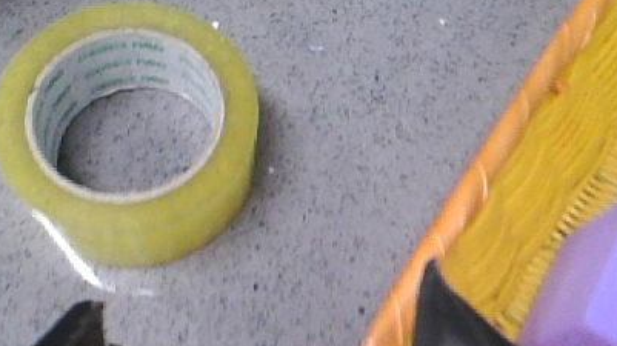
1. For a 20 centimetres opening, is the tape at (105, 49) narrow enough? (Y/N)
Y.
2. How far away from the viewer does the tape at (105, 49) sit? Roughly is fine. Spell it out.
Thirty-four centimetres.
